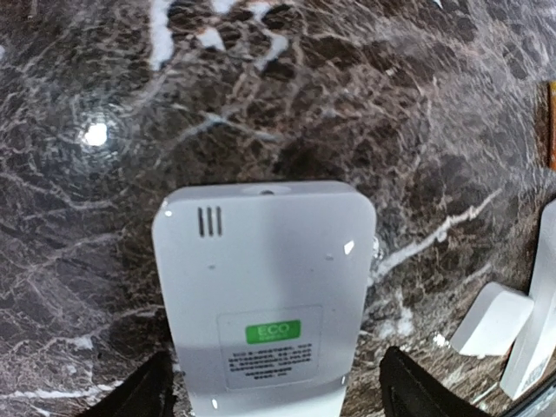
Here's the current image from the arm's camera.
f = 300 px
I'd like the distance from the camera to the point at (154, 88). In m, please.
0.070 metres
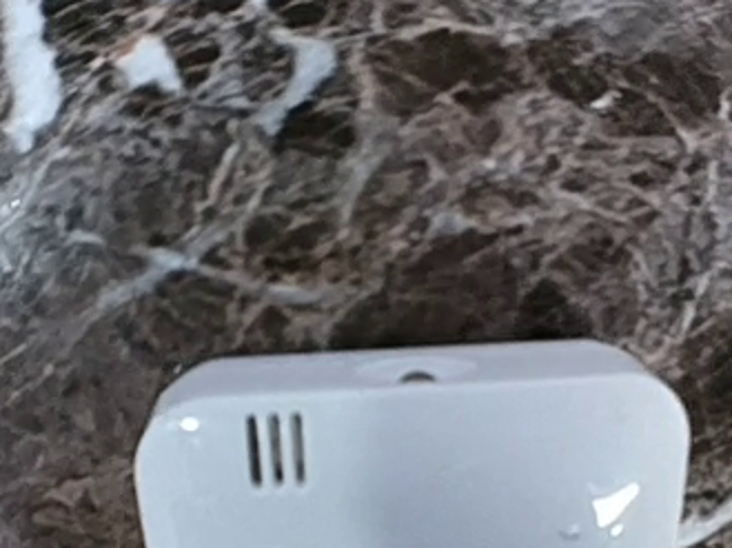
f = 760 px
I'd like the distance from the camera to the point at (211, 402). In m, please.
0.068 metres
